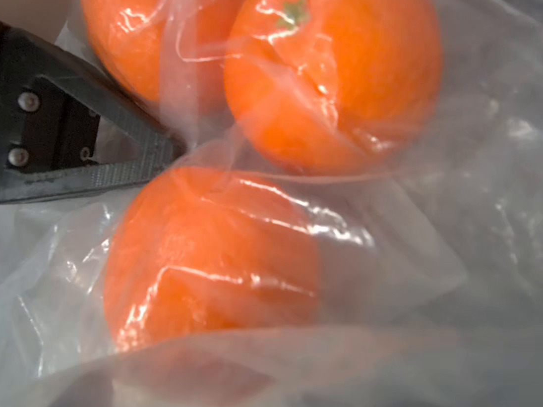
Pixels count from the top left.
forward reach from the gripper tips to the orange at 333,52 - 3 centimetres
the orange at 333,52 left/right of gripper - right
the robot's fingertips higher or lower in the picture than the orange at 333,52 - lower
